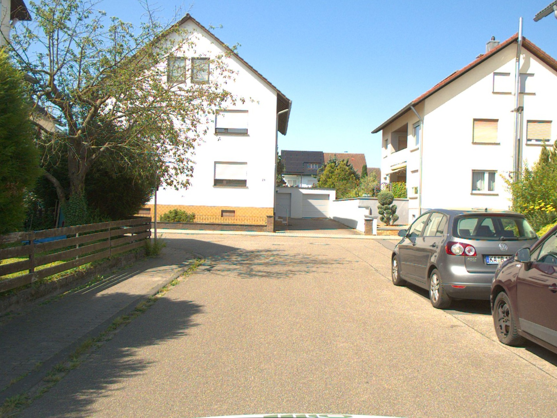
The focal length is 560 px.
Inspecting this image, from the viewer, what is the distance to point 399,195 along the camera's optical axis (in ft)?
117

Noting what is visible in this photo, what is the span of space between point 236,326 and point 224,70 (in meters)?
7.66

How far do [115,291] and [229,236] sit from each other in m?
15.9

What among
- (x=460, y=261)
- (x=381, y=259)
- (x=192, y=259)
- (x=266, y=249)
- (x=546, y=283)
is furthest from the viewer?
(x=266, y=249)

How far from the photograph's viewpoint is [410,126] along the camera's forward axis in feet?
116

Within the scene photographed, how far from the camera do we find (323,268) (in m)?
14.1

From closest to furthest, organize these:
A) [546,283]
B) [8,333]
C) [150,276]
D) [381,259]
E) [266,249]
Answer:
1. [546,283]
2. [8,333]
3. [150,276]
4. [381,259]
5. [266,249]

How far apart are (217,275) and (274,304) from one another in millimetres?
4031

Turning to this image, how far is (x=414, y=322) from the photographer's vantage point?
25.5 ft

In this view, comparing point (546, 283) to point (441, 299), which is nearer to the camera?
point (546, 283)

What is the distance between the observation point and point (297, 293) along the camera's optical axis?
9.95 metres

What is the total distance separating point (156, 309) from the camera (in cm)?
838

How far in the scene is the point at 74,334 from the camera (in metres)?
6.64

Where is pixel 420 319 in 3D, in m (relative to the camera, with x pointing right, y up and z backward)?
(1.99, -1.48, -7.92)

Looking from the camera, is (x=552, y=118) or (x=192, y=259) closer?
(x=192, y=259)

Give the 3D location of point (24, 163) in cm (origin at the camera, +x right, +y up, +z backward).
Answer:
(-321, 55, -712)

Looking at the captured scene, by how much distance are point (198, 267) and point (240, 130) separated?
62.3 ft

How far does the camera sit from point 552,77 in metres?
31.9

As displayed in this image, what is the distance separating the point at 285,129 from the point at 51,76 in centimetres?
3135

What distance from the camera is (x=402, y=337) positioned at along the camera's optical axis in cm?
685

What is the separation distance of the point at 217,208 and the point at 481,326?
82.3 feet

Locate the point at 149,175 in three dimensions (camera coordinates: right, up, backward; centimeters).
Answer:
(-334, 84, -1459)

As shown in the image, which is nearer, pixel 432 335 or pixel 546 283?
pixel 546 283
